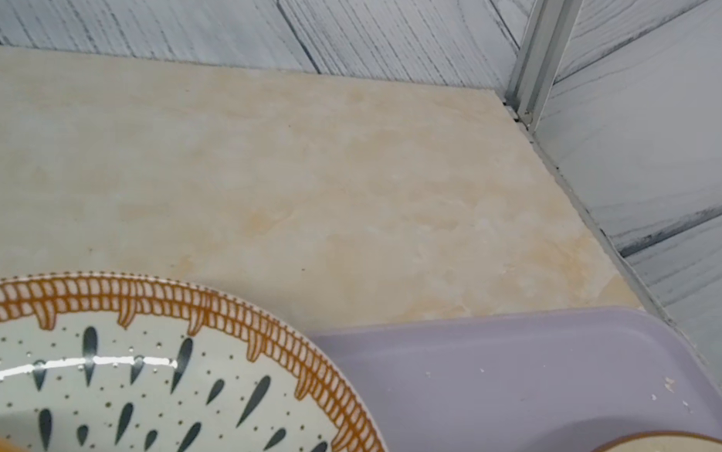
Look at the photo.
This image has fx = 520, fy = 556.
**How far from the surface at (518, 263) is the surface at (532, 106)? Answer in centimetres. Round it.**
23 centimetres

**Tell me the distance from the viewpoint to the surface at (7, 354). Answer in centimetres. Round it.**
19 centimetres

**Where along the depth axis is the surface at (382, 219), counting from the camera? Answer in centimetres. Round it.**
32 centimetres

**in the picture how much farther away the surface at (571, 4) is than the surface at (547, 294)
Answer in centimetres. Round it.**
14 centimetres

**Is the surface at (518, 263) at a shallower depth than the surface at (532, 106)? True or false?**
true

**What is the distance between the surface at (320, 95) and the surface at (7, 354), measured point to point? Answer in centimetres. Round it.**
27 centimetres

